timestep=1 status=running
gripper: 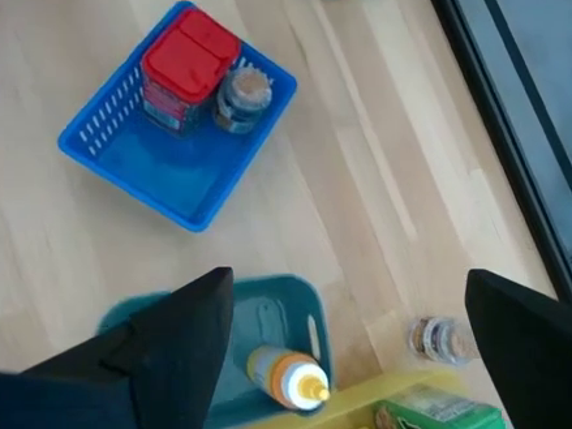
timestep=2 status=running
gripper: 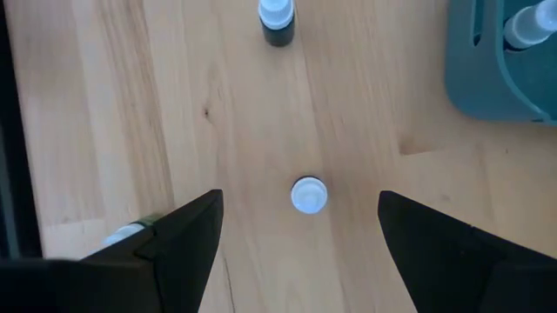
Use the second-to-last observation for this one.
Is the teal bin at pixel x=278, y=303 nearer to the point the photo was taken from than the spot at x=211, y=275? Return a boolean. false
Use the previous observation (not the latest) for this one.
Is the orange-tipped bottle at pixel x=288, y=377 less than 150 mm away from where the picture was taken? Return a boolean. false
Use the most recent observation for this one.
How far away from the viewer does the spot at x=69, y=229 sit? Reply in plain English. The z-distance from the camera to the spot at x=69, y=229 is 181 mm.
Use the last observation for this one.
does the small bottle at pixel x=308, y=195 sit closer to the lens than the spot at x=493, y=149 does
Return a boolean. true
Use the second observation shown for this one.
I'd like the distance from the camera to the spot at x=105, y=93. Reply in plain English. The camera depth at the spot at x=105, y=93 is 180 mm.
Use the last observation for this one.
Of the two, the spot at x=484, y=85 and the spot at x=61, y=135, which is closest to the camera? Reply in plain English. Comparing the spot at x=484, y=85 with the spot at x=61, y=135, the nearer to the camera is the spot at x=484, y=85.
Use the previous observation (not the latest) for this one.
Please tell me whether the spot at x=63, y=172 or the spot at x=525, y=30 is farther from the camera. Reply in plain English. Out of the spot at x=63, y=172 and the spot at x=525, y=30, the one further from the camera is the spot at x=525, y=30.
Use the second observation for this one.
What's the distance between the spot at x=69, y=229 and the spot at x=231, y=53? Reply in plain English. The real-world distance between the spot at x=69, y=229 and the spot at x=231, y=53 is approximately 153 mm.
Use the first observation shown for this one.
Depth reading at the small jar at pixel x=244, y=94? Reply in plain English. The z-distance from the camera to the small jar at pixel x=244, y=94 is 331 mm.
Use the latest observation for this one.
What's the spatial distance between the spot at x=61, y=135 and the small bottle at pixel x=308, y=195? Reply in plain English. The distance from the spot at x=61, y=135 to the small bottle at pixel x=308, y=195 is 165 mm.
